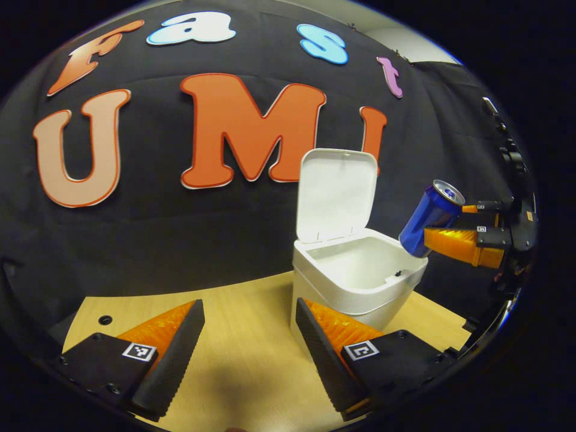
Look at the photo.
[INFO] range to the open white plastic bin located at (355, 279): 0.440 m.
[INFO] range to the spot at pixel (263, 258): 0.565 m.
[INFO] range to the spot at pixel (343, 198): 0.377 m.
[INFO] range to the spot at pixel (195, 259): 0.455 m.
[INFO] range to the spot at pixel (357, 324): 0.099 m.
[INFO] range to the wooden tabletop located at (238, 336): 0.373 m.
